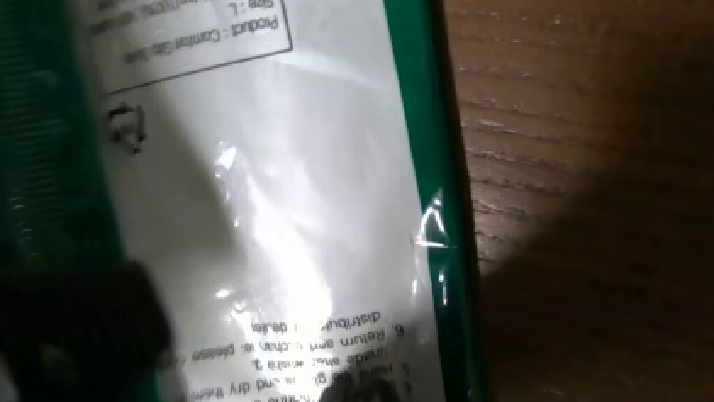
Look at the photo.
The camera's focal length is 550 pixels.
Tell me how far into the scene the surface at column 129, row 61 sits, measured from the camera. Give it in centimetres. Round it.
The depth is 9 cm.
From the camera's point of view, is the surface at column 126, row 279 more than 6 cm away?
yes
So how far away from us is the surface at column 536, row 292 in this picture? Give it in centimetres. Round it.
About 8 cm.
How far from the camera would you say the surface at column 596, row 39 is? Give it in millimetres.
Roughly 72 mm.
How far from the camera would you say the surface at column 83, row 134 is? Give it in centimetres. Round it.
The depth is 9 cm.
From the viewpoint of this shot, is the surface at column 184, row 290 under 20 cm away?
yes
